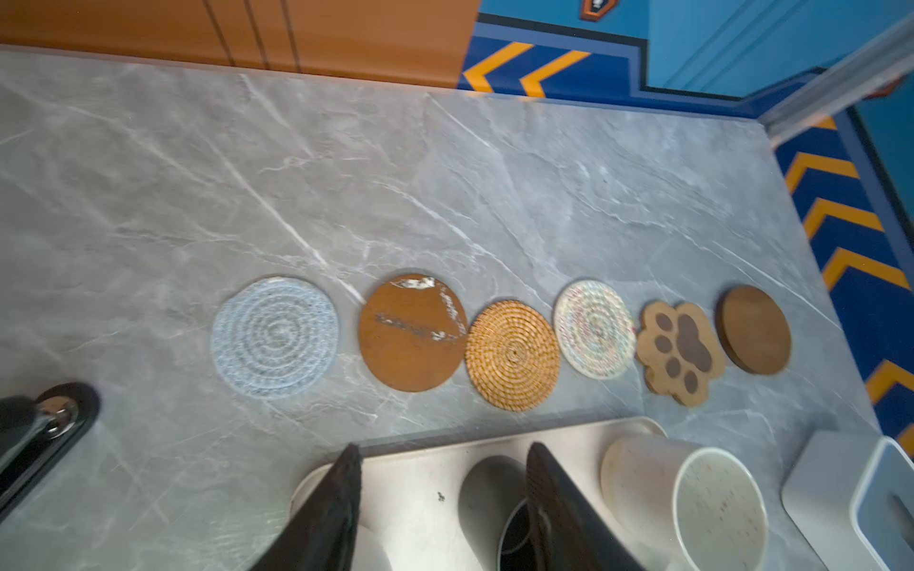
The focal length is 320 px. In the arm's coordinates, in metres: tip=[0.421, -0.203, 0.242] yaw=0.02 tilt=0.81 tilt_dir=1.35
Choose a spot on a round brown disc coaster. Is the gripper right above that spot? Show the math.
Round brown disc coaster: at (414, 318)
Where the gripper would land: (386, 414)
Offset right in the picture ≈ 0.024 m
Offset up in the picture ≈ 0.085 m
Picture right, in the arm's axes = (cos(yaw), sin(yaw)) = (cos(0.02), sin(0.02)) = (1.000, 0.020)
Picture up, in the arm's axes = (-sin(yaw), cos(yaw)) = (-0.020, 1.000)
Move = offset right × picture right + offset up × picture up = 0.024 × (1.000, 0.020) + 0.085 × (-0.020, 1.000) = (0.022, 0.085) m
Target = tip + move = (0.421, -0.203) + (0.022, 0.085) = (0.443, -0.118) m
Length of the move = √(0.022² + 0.085²) = 0.088 m
Lined up (within 0.02 m)? 0.088 ≥ 0.02, so no
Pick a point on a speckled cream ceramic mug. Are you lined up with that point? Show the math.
Speckled cream ceramic mug: at (687, 516)
Where the gripper would land: (386, 414)
Offset right in the picture ≈ 0.280 m
Offset up in the picture ≈ -0.089 m
Picture right, in the arm's axes = (cos(yaw), sin(yaw)) = (cos(0.02), sin(0.02)) = (1.000, 0.020)
Picture up, in the arm's axes = (-sin(yaw), cos(yaw)) = (-0.020, 1.000)
Move = offset right × picture right + offset up × picture up = 0.280 × (1.000, 0.020) + (-0.089) × (-0.020, 1.000) = (0.282, -0.083) m
Target = tip + move = (0.421, -0.203) + (0.282, -0.083) = (0.703, -0.286) m
Length of the move = √(0.282² + (-0.083)²) = 0.294 m
Lined up (within 0.02 m)? 0.294 ≥ 0.02, so no
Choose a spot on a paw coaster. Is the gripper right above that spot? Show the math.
Paw coaster: at (677, 349)
Where the gripper would land: (386, 414)
Offset right in the picture ≈ 0.343 m
Offset up in the picture ≈ 0.059 m
Picture right, in the arm's axes = (cos(yaw), sin(yaw)) = (cos(0.02), sin(0.02)) = (1.000, 0.020)
Picture up, in the arm's axes = (-sin(yaw), cos(yaw)) = (-0.020, 1.000)
Move = offset right × picture right + offset up × picture up = 0.343 × (1.000, 0.020) + 0.059 × (-0.020, 1.000) = (0.342, 0.066) m
Target = tip + move = (0.421, -0.203) + (0.342, 0.066) = (0.763, -0.137) m
Length of the move = √(0.342² + 0.066²) = 0.348 m
Lined up (within 0.02 m)? 0.348 ≥ 0.02, so no
